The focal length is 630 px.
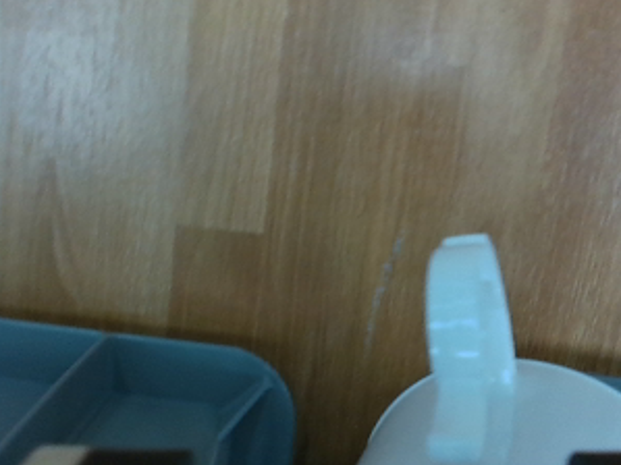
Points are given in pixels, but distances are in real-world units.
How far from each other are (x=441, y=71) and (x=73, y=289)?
13.1cm

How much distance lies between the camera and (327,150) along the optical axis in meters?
0.191

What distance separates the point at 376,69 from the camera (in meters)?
0.186

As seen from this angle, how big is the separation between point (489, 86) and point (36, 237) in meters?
0.144

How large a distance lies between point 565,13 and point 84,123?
14.4 centimetres

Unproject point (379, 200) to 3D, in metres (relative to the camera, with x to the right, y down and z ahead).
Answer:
(0.021, -0.010, 0.193)

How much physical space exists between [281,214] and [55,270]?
2.86 inches

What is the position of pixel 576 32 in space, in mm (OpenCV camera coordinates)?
(76, -58, 182)

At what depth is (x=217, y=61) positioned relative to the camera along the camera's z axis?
0.187 meters

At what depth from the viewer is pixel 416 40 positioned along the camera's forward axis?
18.4cm

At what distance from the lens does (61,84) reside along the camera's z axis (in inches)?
7.45

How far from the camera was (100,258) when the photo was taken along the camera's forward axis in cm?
20.0

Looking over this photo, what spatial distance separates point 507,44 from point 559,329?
0.089 metres

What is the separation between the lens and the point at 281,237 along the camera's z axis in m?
0.197

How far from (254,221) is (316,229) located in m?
0.019

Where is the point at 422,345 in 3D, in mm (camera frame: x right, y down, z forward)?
(36, 36, 203)

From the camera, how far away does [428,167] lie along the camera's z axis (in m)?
0.191

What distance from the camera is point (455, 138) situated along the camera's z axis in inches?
7.44
